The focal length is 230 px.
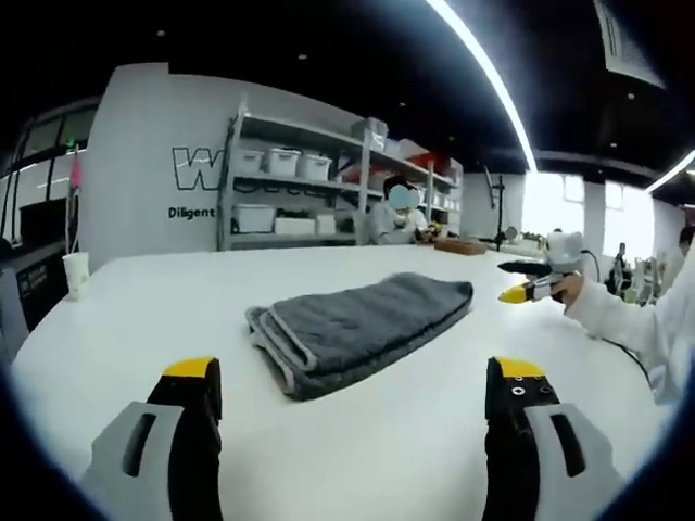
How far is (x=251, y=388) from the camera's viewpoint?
0.16 meters

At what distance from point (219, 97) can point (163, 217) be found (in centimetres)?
149.9

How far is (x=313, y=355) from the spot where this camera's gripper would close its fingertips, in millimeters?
76

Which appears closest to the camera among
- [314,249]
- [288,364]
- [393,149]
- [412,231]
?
[288,364]

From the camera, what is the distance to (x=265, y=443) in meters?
0.11

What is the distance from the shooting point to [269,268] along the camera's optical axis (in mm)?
602

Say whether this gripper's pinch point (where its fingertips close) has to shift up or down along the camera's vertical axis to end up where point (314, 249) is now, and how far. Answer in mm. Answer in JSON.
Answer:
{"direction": "up", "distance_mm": 100}

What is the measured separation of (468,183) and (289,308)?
6617 millimetres

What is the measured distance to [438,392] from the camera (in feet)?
0.56

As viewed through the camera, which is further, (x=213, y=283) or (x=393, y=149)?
(x=393, y=149)

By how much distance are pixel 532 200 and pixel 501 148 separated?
1.79m

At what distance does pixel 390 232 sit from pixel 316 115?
2169mm

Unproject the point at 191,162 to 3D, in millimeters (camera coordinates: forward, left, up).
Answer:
(1840, 1688, 1032)

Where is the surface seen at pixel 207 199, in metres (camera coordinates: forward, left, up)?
(2.055, 1.531, 0.649)

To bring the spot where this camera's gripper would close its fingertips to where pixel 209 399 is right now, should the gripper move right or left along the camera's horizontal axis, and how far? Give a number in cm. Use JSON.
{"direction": "left", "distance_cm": 5.4}

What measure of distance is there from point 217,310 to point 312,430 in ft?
0.82

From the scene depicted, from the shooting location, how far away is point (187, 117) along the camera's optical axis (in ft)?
5.41

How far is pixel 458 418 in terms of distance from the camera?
13.6 centimetres

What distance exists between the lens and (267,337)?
22.7 centimetres

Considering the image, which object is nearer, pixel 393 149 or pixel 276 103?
pixel 276 103

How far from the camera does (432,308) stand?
319 millimetres

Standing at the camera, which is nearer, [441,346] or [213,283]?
[441,346]

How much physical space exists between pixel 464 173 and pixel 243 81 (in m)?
5.83

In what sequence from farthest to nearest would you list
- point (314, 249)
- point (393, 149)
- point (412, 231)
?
point (393, 149)
point (412, 231)
point (314, 249)

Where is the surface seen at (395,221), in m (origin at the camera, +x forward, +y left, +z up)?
(1.820, -0.358, 0.307)

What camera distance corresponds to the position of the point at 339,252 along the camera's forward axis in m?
0.98

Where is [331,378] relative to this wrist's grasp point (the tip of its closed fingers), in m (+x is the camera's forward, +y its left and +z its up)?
(0.056, 0.014, -0.052)
